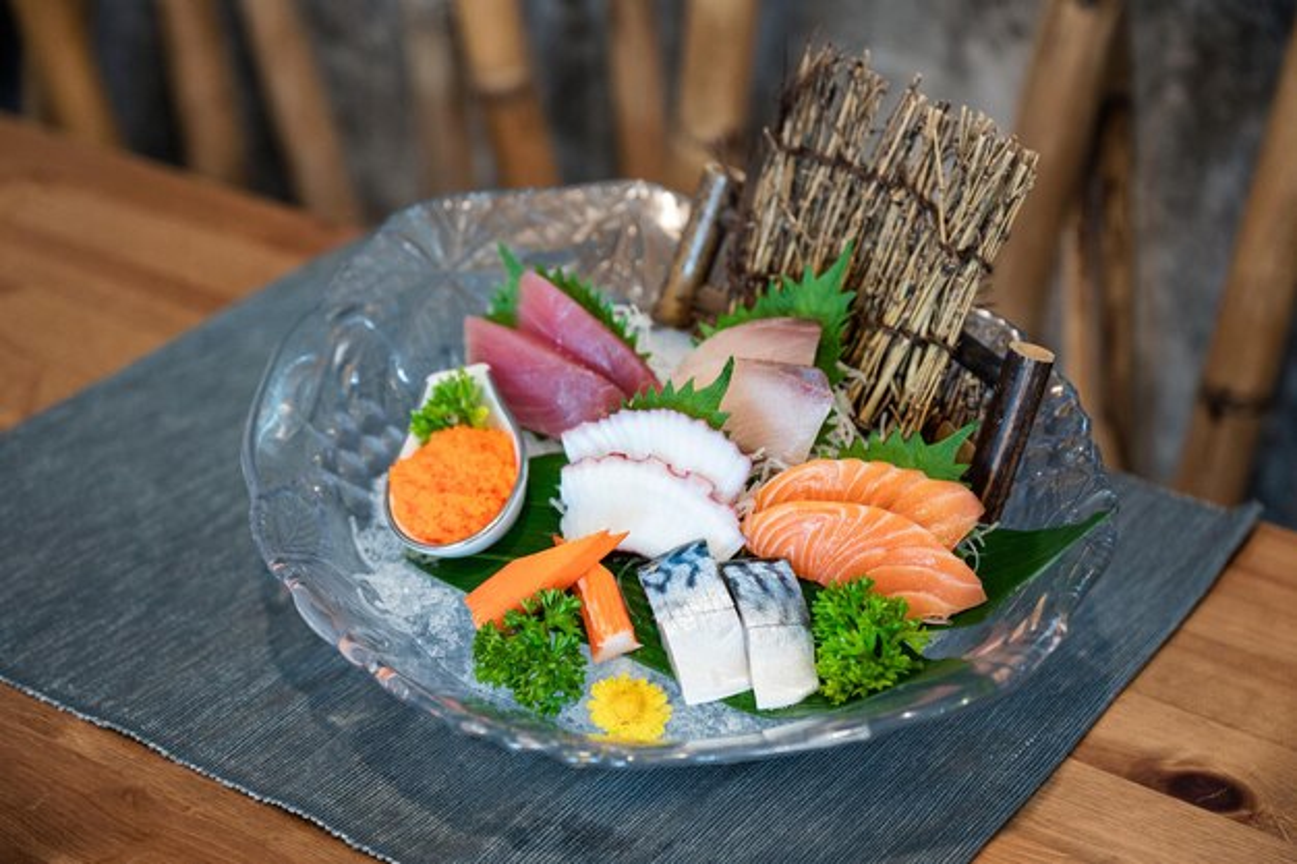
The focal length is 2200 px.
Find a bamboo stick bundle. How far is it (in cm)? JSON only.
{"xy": [889, 222], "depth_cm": 80.6}
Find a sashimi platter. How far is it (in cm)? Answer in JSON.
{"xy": [661, 485], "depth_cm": 74.9}
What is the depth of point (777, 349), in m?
0.801
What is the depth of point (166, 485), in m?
0.855
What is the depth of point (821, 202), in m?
0.832
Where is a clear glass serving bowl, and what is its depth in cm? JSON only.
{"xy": [423, 618], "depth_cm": 74.7}
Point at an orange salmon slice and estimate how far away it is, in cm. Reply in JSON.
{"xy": [867, 554], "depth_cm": 73.1}
